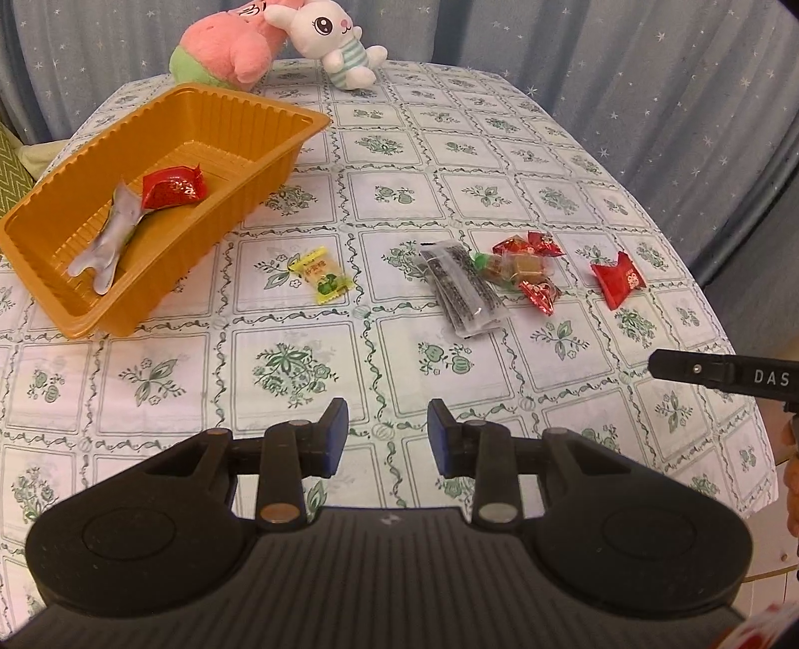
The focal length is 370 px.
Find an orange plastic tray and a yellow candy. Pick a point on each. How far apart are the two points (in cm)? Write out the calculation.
Orange plastic tray: at (280, 107), depth ≈ 29.9 cm
Yellow candy: at (325, 275), depth ≈ 26.8 cm
Difference in the image plane ≈ 17.4 cm
Depth difference = 29.9 − 26.8 = 3.1 cm
Distance = √(difference in the image plane² + depth difference²) = √(17.4² + 3.1²) = 17.7 cm
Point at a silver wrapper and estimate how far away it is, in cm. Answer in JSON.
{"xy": [107, 239], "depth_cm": 23.9}
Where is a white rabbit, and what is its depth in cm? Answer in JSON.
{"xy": [334, 39], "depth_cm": 40.5}
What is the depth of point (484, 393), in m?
0.24
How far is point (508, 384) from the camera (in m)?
0.25
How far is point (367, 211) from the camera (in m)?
0.33
